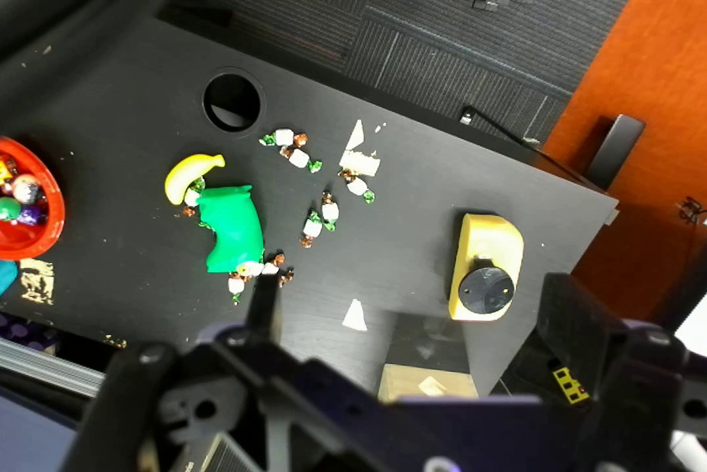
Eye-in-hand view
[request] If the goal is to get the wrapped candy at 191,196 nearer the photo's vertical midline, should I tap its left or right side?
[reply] Left
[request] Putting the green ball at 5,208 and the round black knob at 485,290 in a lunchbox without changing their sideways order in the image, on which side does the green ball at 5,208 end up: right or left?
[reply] Left
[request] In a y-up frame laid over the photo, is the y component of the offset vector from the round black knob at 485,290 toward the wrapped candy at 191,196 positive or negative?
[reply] Positive
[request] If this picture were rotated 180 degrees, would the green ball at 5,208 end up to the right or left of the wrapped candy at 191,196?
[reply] Right
